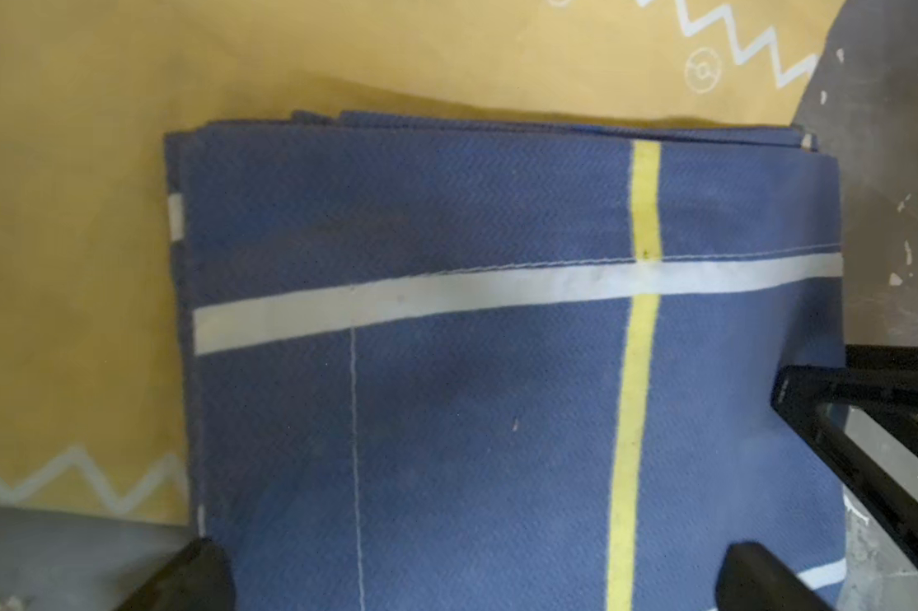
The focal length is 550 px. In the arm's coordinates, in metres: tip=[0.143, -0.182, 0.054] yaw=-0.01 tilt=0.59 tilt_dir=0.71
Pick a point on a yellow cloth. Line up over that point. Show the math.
Yellow cloth: pixel (15, 80)
Where the gripper would land: (404, 489)
Offset right in the picture ≈ -0.067 m
Offset up in the picture ≈ 0.080 m
Picture right, in the arm's axes = (cos(yaw), sin(yaw)) = (cos(-0.01), sin(-0.01)) = (1.000, -0.010)
Picture up, in the arm's axes = (-sin(yaw), cos(yaw)) = (0.010, 1.000)
Move = offset right × picture right + offset up × picture up = -0.067 × (1.000, -0.010) + 0.080 × (0.010, 1.000) = (-0.066, 0.081) m
Target = tip + move = (0.143, -0.182) + (-0.066, 0.081) = (0.077, -0.101) m
Distance to move = √((-0.066)² + 0.081²) = 0.104 m
Lined up before moving (within 0.02 m)? 0.104 ≥ 0.02, so no
